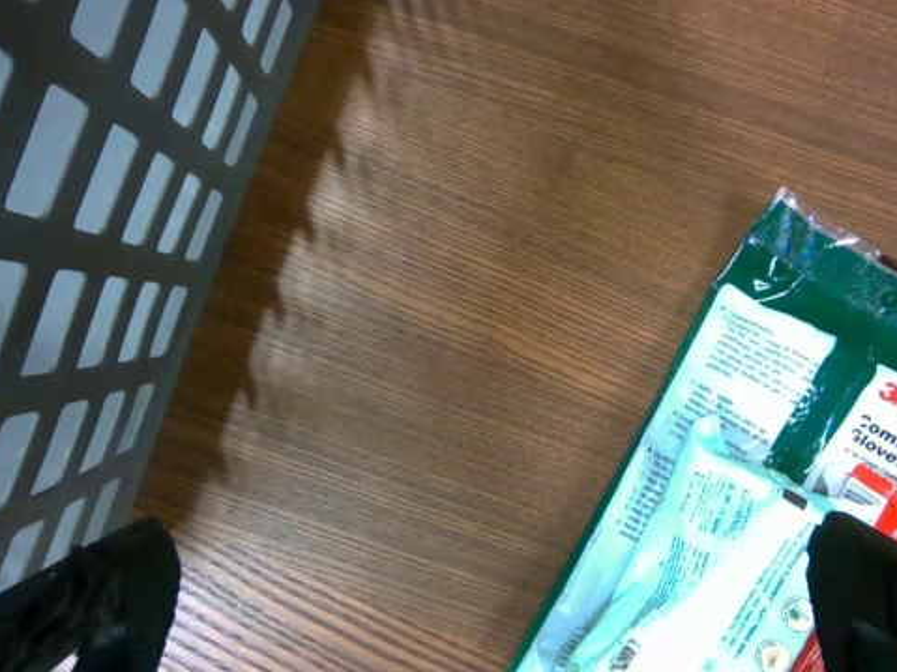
(1) Is the green-edged plastic packet inside 40 cm of the manipulator's finger tips?
Solution: Yes.
